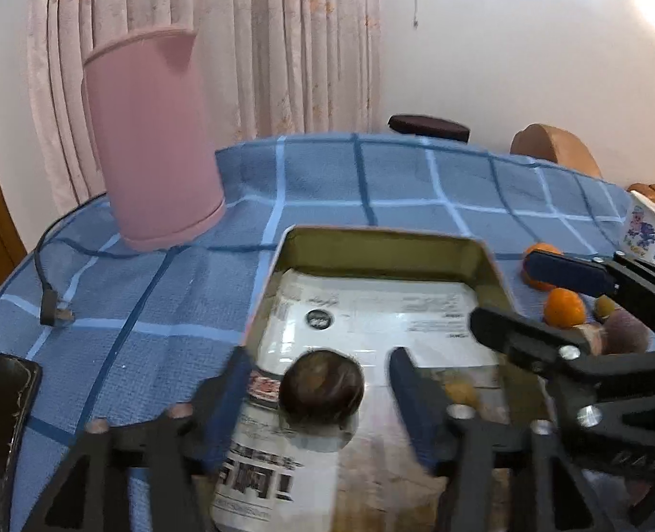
Query: Estimate the camera's range to the counter at (x=324, y=176). In cm, please. No need to be exact. Tell me briefly.
Result: About 37 cm.
Query: Find the depth of the point at (x=221, y=290). In cm, please. No need to be exact. Tell me briefly.
Result: Estimated at 22 cm.
Query: How far is it from the dark brown round fruit at (x=322, y=387) over to the counter at (x=324, y=176) in cm? No need to be exact. Tell me briefly.
Result: Approximately 29 cm.
Query: Looking at this photo, is the dark brown round fruit at (x=322, y=387) or the pink kettle at (x=153, y=142) farther from where the picture was taken? Tell me briefly.
Result: That's the pink kettle.
Query: Estimate the distance from the camera to the shallow metal tray at (x=376, y=241). In cm, please. No need to be exact. Tell me briefly.
Result: Depth: 22 cm.
Query: distance camera the point at (x=301, y=265)
In cm, please. No need to be exact. Tell me briefly.
Result: Estimated at 24 cm.
Query: I'm checking: the point at (x=401, y=436) further than 25 cm from the camera? (Y/N)
Result: N.
